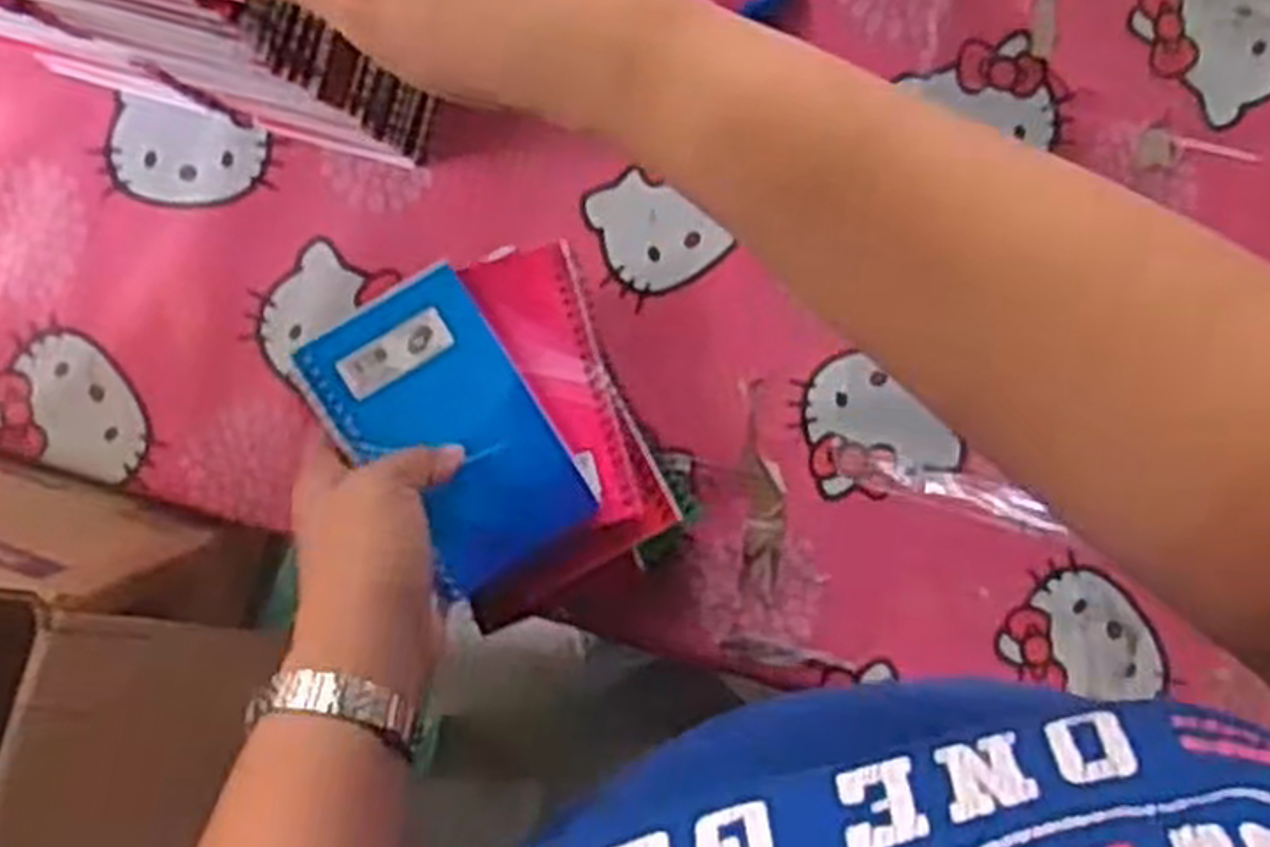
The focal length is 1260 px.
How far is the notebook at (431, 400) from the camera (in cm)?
56.6
